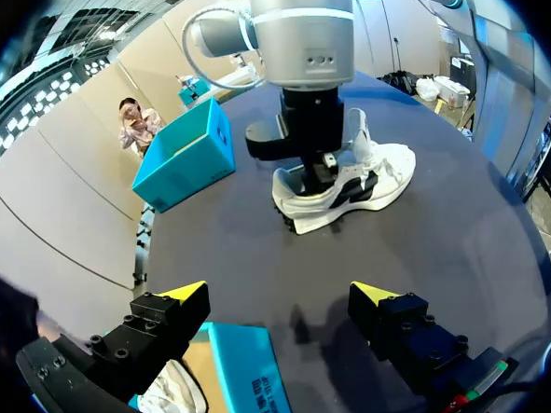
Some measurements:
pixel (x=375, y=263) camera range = 11.0in
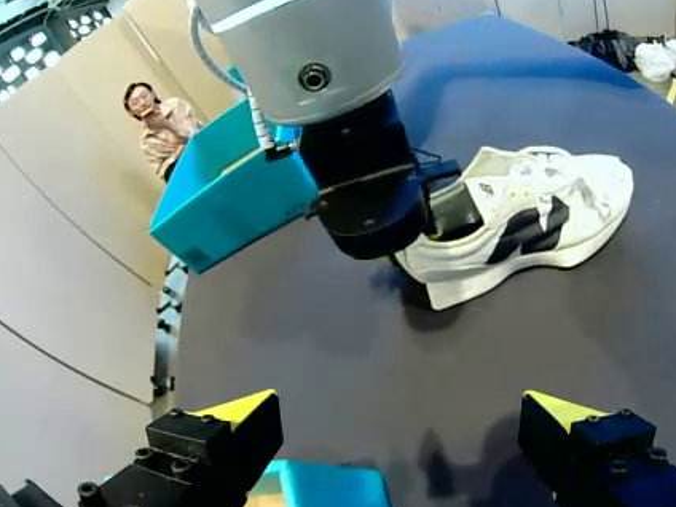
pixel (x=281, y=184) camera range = 20.5in
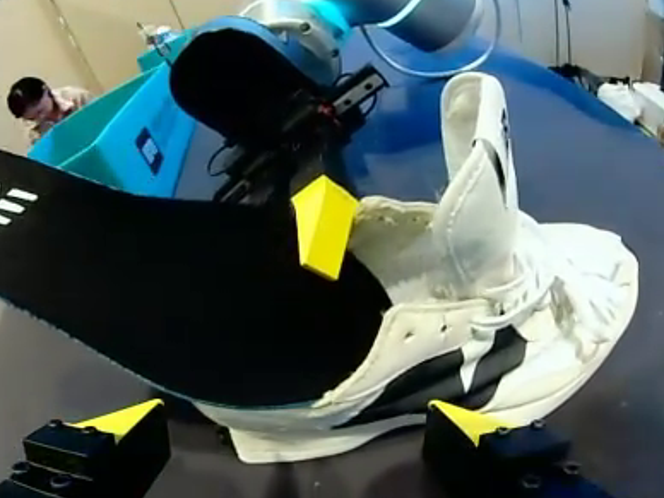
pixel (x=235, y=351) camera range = 4.8in
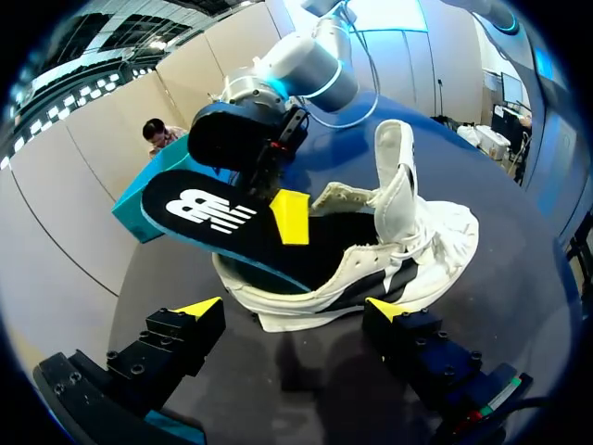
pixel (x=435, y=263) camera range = 5.7in
